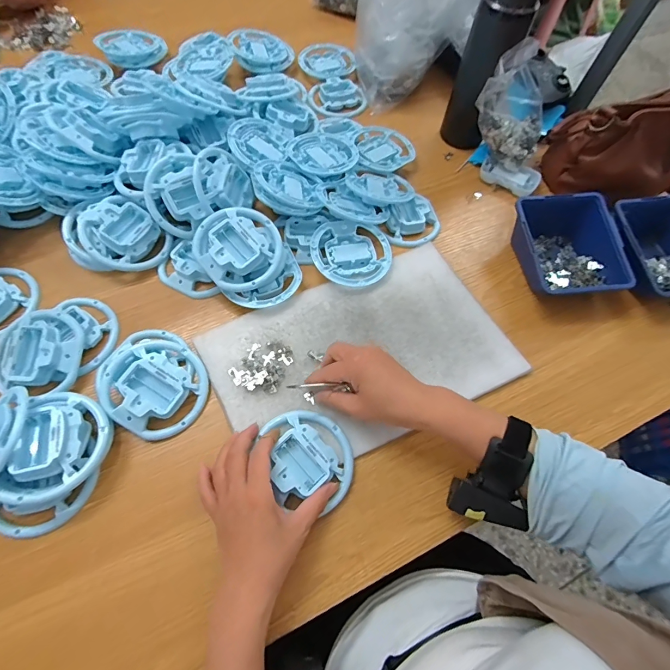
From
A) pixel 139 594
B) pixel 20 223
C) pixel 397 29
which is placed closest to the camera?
pixel 139 594

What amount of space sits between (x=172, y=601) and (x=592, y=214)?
64.8cm

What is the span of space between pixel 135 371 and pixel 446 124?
0.589 metres

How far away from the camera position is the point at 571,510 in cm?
30.1

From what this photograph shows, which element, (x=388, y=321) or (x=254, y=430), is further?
(x=388, y=321)

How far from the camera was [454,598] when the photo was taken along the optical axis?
14.24 inches

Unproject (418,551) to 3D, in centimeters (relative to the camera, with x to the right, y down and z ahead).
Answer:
(8.0, 20.7, 36.2)

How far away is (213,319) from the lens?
46.0 cm

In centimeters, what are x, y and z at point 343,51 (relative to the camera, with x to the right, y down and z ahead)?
(1.6, -52.5, 69.9)

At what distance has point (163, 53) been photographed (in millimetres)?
677

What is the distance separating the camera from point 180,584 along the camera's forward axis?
343mm

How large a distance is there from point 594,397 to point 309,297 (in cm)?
36.1

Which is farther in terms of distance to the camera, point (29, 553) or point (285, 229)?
point (285, 229)

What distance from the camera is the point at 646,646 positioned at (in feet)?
0.659

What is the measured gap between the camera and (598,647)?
209 mm

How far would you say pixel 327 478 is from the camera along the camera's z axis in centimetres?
36.5

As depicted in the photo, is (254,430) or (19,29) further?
(19,29)

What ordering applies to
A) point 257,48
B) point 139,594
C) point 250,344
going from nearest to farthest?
1. point 139,594
2. point 250,344
3. point 257,48

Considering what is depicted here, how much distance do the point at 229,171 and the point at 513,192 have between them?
0.423 metres

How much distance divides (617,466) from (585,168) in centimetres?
42.4

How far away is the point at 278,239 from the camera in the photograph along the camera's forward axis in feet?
1.531

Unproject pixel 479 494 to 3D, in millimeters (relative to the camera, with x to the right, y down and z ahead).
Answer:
(132, 146, 345)

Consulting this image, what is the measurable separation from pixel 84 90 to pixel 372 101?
45.0cm
